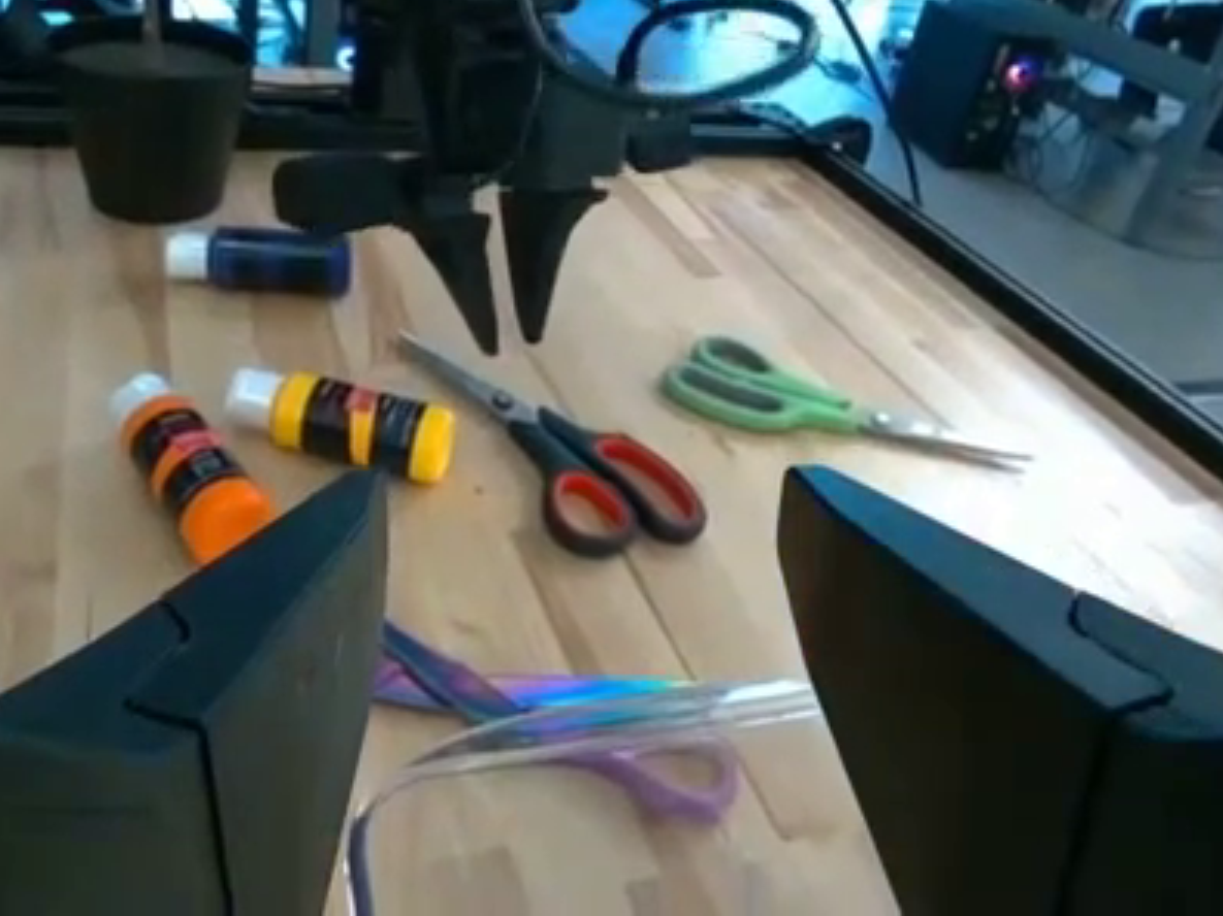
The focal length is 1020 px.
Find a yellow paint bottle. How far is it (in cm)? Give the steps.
Location: (326, 419)
Edges: (231, 393), (450, 450)
Span in pixels = sqrt((450 - 231)^2 + (450 - 393)^2) = 226 px
Actual span: about 10.3 cm
Distance = focal length * actual span / span in pixels = 1020 * 10.3 / 226 = 46.5 cm
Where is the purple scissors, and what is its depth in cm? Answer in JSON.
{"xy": [450, 685], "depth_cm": 35.4}
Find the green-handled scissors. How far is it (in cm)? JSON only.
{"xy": [726, 385], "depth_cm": 54.0}
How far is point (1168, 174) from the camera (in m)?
3.15
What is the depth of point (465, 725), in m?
0.34
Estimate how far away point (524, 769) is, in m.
0.34
